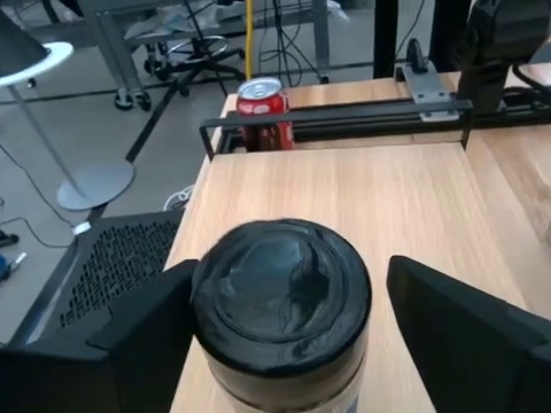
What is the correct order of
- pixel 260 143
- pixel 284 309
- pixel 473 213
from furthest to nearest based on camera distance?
1. pixel 260 143
2. pixel 473 213
3. pixel 284 309

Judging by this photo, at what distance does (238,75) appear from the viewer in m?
2.540

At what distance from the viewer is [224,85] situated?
2.565m

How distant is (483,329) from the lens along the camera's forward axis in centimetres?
6.6

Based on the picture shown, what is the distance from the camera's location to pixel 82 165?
2.069 metres

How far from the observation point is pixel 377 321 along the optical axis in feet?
0.620

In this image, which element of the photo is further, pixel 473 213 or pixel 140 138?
pixel 140 138

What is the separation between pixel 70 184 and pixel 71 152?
0.386 metres

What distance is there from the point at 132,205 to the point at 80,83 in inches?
70.81

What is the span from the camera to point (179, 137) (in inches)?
85.68

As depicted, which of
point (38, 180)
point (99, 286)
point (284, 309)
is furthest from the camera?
point (38, 180)

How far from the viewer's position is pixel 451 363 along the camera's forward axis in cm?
7.6

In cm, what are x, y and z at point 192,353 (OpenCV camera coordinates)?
(-4.3, 7.6, 18.9)

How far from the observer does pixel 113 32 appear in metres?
2.139

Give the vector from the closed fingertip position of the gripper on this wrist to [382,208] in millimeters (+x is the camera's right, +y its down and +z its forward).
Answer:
(63, -19, 136)

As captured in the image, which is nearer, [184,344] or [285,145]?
[184,344]

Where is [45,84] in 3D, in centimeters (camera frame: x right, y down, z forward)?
(-193.5, -102.7, 305.9)

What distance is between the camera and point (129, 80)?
7.696 ft

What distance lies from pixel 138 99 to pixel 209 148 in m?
2.377

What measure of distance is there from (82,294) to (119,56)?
6.590 ft

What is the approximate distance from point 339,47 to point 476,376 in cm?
281.3

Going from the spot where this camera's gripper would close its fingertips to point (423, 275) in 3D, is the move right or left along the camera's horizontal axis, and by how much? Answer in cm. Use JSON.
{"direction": "right", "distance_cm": 2.8}

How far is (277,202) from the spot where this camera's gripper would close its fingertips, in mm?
157

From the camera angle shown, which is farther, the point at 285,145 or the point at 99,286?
the point at 99,286

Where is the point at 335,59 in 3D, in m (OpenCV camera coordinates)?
(0.397, -0.977, 2.480)

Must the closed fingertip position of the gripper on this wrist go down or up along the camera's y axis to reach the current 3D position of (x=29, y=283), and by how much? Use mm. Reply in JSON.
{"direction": "down", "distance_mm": 295}

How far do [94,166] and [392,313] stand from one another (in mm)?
2134
